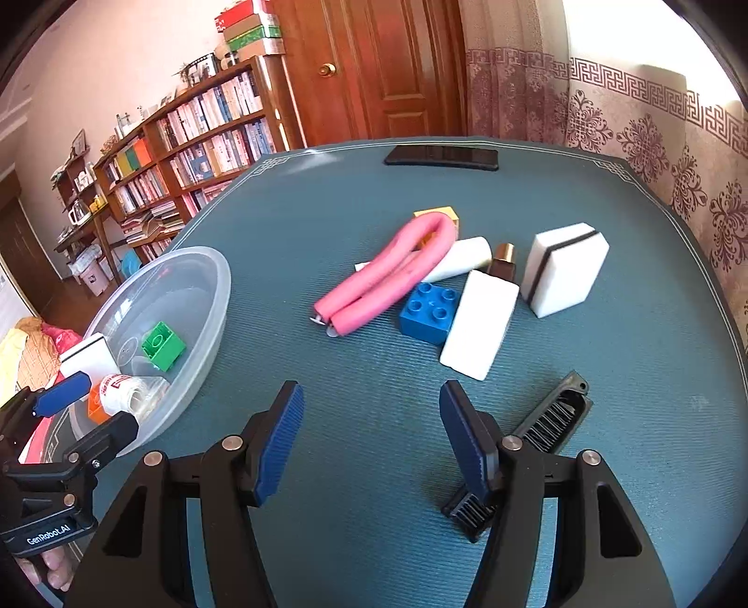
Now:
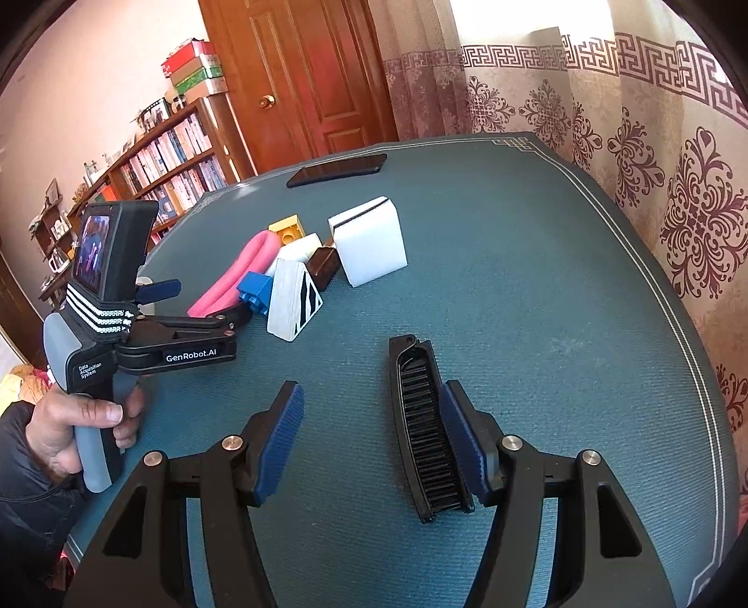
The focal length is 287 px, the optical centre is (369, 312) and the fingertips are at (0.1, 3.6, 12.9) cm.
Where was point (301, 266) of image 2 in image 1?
[509, 284]
